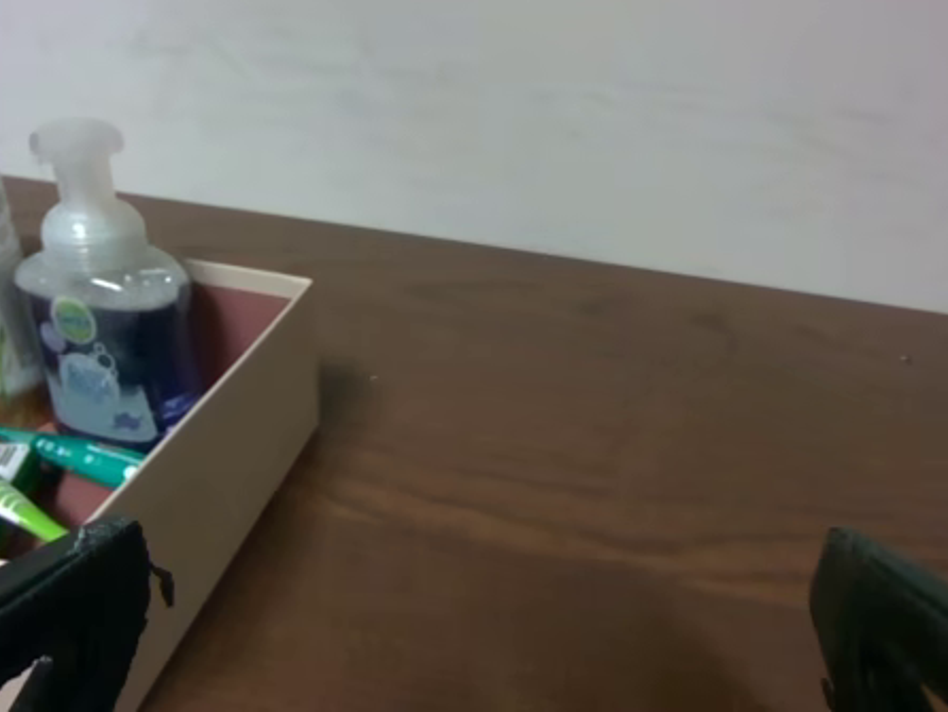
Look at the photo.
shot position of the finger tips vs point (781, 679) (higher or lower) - Higher.
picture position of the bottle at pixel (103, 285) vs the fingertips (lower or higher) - Higher.
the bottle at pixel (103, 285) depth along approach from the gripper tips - 20.1 centimetres.
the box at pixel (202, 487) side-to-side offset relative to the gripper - Left 10.3 centimetres.
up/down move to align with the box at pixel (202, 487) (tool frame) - Down 9.3 centimetres.
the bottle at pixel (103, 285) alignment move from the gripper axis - Left 15.9 centimetres; down 3.5 centimetres.
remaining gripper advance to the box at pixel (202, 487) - 13.9 centimetres.
